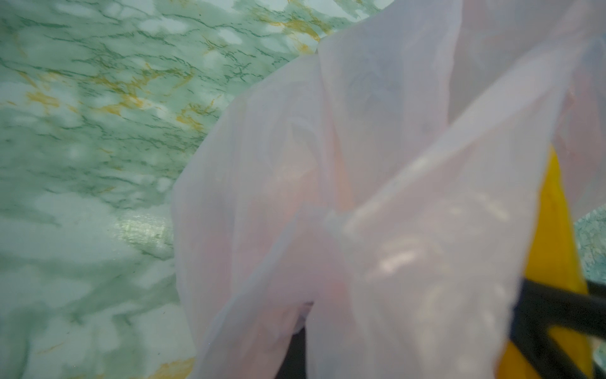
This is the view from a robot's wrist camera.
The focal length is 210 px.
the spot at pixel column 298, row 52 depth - 20.2 cm
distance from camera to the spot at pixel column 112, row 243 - 12.0 cm
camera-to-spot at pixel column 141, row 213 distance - 12.8 cm
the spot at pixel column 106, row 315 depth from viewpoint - 11.3 cm
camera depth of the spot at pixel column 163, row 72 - 15.0 cm
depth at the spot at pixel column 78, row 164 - 12.1 cm
